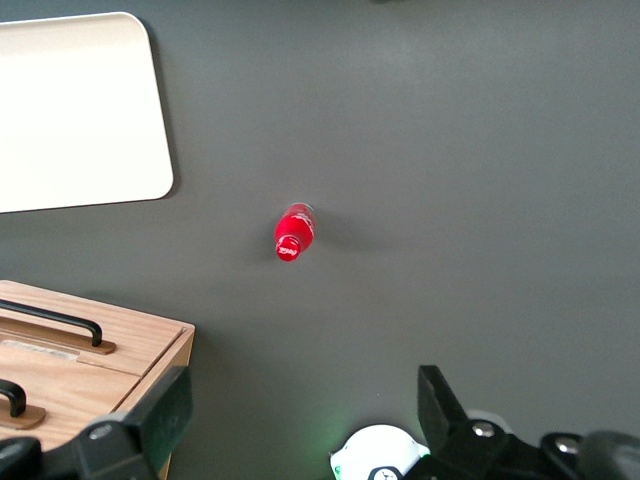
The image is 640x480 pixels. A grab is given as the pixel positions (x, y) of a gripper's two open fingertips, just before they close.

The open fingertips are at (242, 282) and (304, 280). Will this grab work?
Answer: No

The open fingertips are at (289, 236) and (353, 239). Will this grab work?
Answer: No

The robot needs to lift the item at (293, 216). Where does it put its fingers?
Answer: [[280, 214], [304, 267]]

